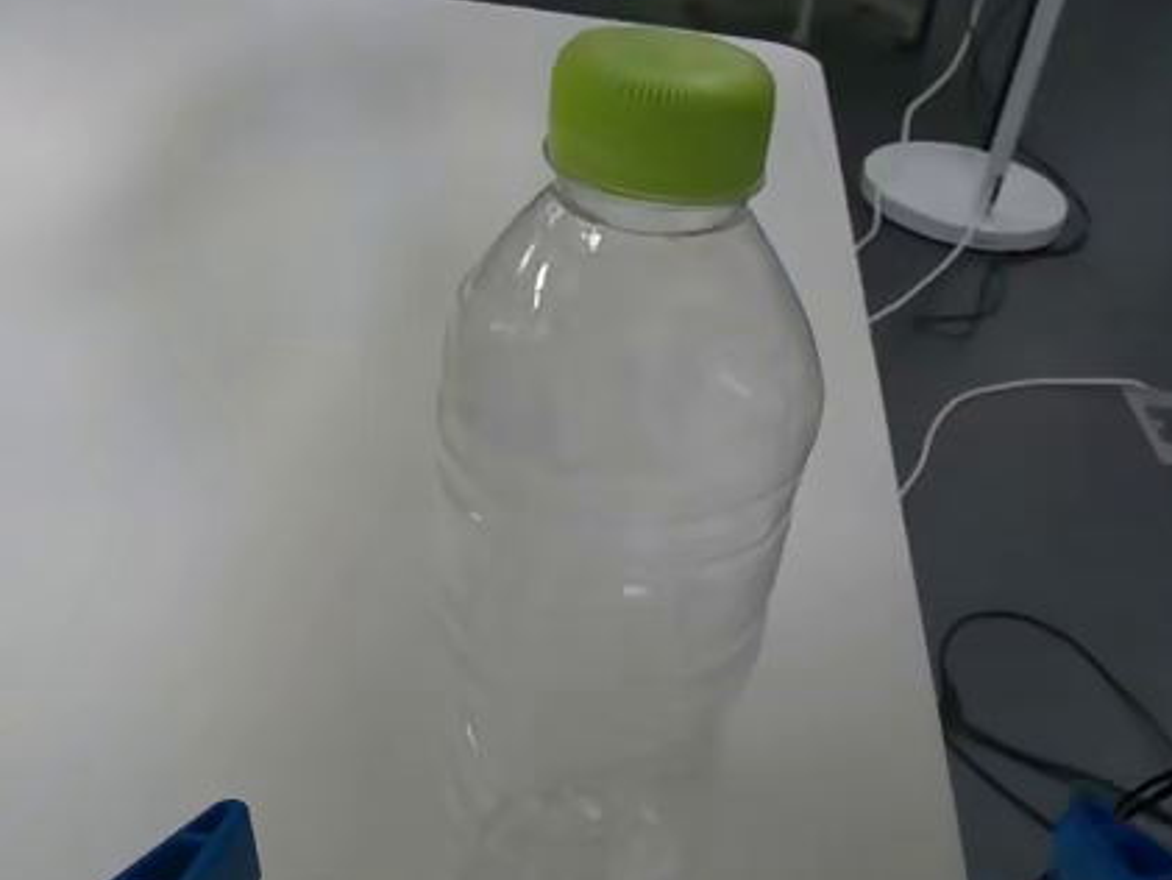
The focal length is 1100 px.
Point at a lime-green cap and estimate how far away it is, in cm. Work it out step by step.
Location: (663, 115)
Edges: (553, 98), (770, 134)
Apparent size = √((770 − 553)² + (134 − 98)²) = 220 px
Real size ≈ 3.0 cm
Distance = focal length × real size ÷ apparent size = 1100 × 3.0 ÷ 220 = 15.0 cm
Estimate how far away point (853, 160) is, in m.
2.546
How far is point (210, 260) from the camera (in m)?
0.489
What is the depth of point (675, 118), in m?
0.142
